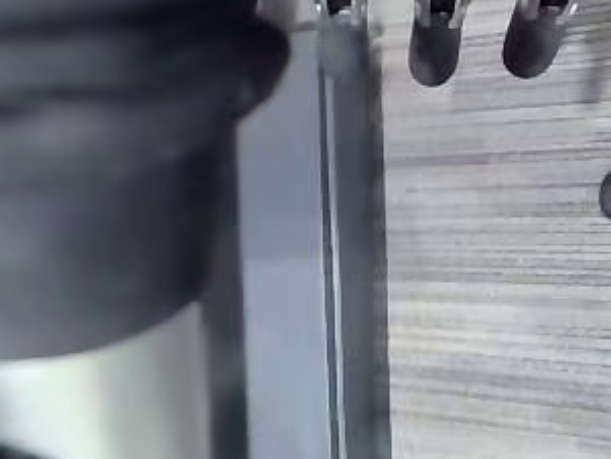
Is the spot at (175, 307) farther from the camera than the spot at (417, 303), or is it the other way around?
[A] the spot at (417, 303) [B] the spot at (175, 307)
[A]
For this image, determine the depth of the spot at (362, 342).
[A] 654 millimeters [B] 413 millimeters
[A]
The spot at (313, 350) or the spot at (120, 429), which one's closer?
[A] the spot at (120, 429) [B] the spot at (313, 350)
[A]
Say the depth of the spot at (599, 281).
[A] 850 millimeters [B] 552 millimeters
[B]
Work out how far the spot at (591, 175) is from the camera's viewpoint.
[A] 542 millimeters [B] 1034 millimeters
[A]
